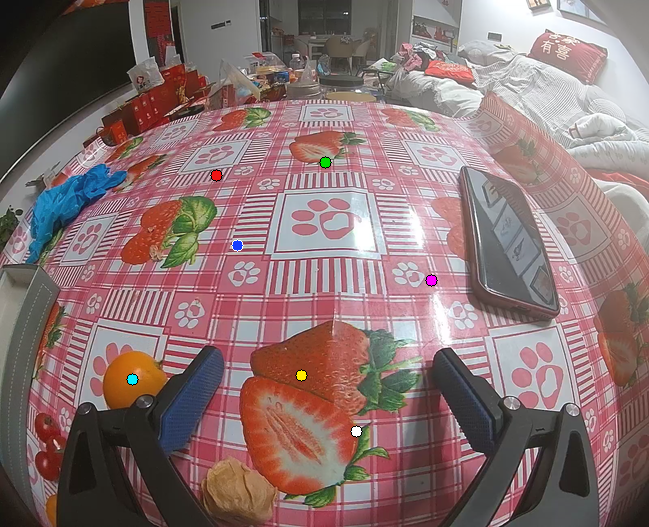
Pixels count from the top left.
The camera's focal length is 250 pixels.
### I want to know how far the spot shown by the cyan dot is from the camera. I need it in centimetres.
Approximately 8.2 cm

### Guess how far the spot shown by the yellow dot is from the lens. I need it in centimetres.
Approximately 10.9 cm

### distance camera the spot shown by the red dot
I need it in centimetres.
Approximately 21.3 cm

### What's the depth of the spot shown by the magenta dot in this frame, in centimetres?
Approximately 14.1 cm

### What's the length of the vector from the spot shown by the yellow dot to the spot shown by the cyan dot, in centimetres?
Approximately 8.2 cm

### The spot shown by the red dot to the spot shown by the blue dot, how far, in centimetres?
Approximately 10.9 cm

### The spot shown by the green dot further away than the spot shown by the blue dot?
Yes

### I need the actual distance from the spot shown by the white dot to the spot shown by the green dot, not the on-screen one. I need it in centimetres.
Approximately 21.6 cm

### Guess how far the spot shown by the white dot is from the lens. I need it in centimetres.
Approximately 9.3 cm

